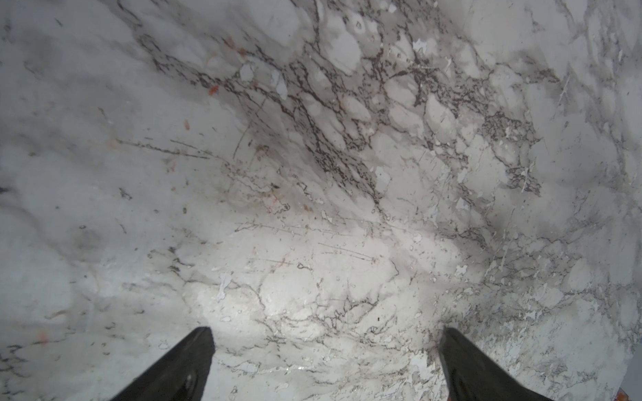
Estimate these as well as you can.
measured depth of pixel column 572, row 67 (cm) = 23.6
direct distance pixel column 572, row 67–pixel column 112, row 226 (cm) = 40.1
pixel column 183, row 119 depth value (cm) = 11.8
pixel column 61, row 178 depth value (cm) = 10.4
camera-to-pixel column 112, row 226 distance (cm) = 11.4
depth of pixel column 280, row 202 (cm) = 14.3
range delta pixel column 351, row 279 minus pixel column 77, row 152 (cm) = 6.7
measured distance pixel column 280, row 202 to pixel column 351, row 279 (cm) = 7.8
